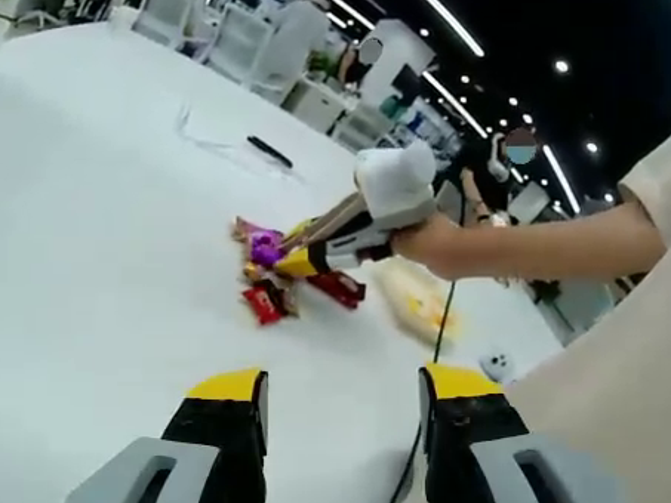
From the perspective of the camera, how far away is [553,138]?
416.6 cm

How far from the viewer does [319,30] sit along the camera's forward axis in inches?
77.87

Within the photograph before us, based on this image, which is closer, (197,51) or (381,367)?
(381,367)

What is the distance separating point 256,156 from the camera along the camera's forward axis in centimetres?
60.7

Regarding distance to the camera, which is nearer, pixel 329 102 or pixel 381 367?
pixel 381 367

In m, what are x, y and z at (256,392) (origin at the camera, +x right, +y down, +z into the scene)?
(-0.025, 0.047, 0.093)

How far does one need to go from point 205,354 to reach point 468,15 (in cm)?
489.9

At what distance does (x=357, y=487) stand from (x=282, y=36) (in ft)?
8.208

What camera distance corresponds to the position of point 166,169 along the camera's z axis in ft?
1.259

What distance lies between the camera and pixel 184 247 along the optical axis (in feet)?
1.030

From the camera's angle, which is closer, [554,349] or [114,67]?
[114,67]

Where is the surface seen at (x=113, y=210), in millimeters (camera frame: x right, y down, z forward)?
(-237, -38, 272)

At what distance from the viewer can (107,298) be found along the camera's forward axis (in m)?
0.211

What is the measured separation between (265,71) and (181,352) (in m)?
2.358

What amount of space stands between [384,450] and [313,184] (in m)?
0.564

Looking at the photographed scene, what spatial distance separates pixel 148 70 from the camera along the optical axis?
57.2 centimetres

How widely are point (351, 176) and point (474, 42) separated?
392.9 centimetres

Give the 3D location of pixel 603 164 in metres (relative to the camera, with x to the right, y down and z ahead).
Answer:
(4.311, -1.261, 3.521)

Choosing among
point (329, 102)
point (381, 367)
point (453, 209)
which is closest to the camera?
point (381, 367)

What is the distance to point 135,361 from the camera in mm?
194

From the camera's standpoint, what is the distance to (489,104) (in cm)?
485.0

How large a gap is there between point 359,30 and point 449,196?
5.128 m

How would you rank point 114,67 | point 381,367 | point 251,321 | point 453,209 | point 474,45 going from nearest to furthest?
point 251,321 → point 381,367 → point 114,67 → point 453,209 → point 474,45
